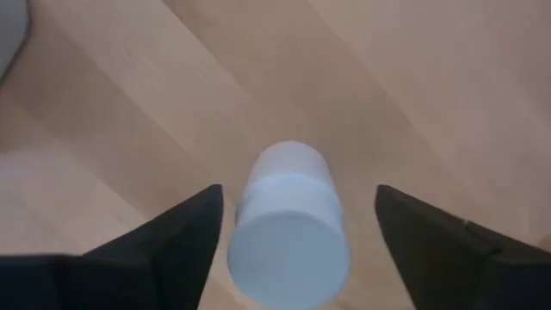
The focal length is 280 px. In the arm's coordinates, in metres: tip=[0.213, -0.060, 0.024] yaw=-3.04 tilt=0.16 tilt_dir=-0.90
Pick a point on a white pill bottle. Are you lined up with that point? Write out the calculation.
White pill bottle: at (288, 226)
Going straight down, the gripper lands at: (302, 202)
Gap right in the picture ≈ -0.003 m
Gap up in the picture ≈ 0.005 m (measured in the arm's xy plane; from this camera angle, the point appears below the landing spot)
Picture right, in the arm's axes = (cos(yaw), sin(yaw)) = (cos(-3.04), sin(-3.04)) = (-0.995, -0.101)
Picture up, in the arm's axes = (-sin(yaw), cos(yaw)) = (0.101, -0.995)
Move = gap right · picture right + gap up · picture up = -0.003 · (-0.995, -0.101) + 0.005 · (0.101, -0.995) = (0.003, -0.005) m
New position = tip + move = (0.213, -0.060) + (0.003, -0.005) = (0.216, -0.065) m
Distance to move = √(0.003² + (-0.005)²) = 0.006 m
Lined up (within 0.02 m)? 0.006 < 0.02, so yes
